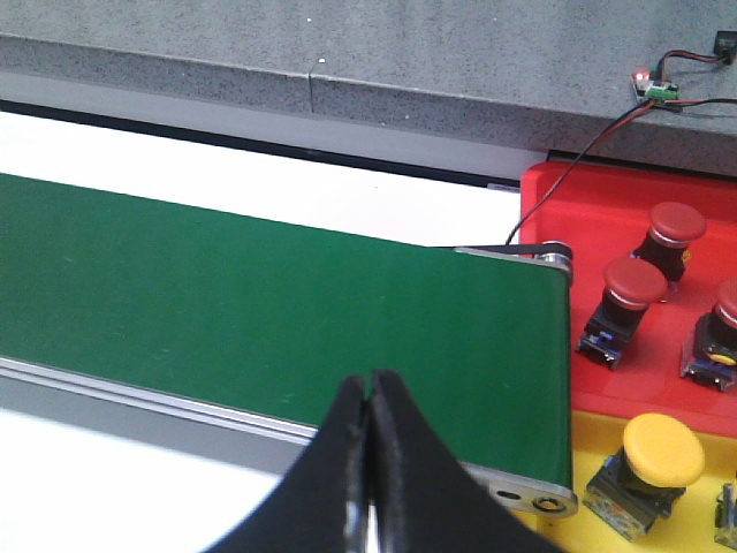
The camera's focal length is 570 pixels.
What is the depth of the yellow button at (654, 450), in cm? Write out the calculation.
Actual span ≈ 3.7 cm
Opposite edges: (624, 450), (703, 450)
Span in the image = 703 - 624 = 79 px
Depth = focal length × actual span / span in the image = 570 × 3.7 / 79 = 26.7 cm
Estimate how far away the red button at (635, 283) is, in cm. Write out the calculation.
Actual span ≈ 3.5 cm
Opposite edges: (620, 258), (649, 304)
Span in the image = √((649 - 620)² + (304 - 258)²) = 54 px
Depth = focal length × actual span / span in the image = 570 × 3.5 / 54 = 36.9 cm
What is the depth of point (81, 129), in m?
0.618
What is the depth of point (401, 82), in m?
0.496
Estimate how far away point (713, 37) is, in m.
0.563
